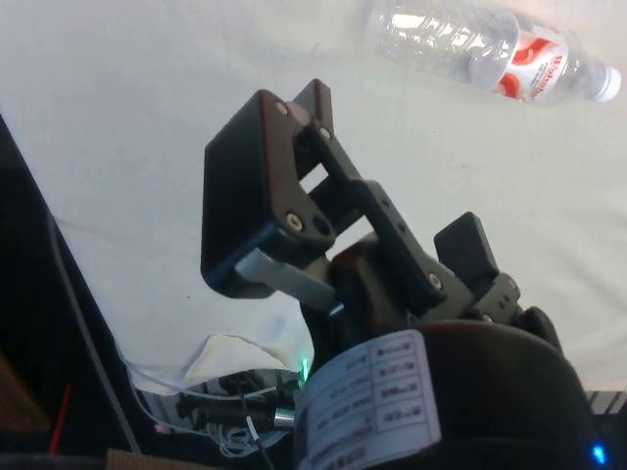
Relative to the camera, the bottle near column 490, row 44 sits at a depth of 18.5 in.
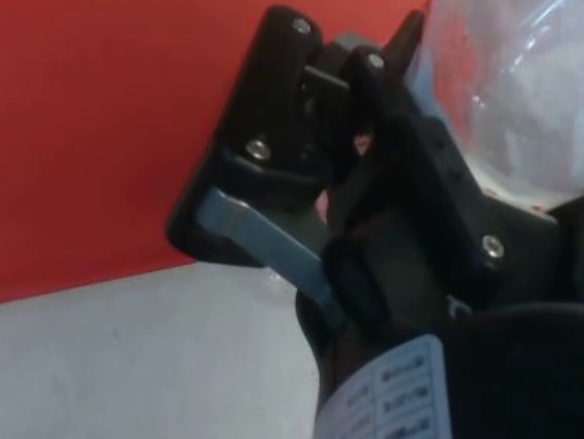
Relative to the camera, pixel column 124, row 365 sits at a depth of 17.9 in.
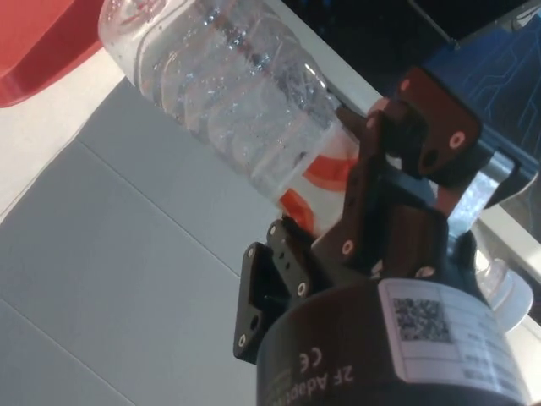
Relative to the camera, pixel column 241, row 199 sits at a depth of 50.3 in.
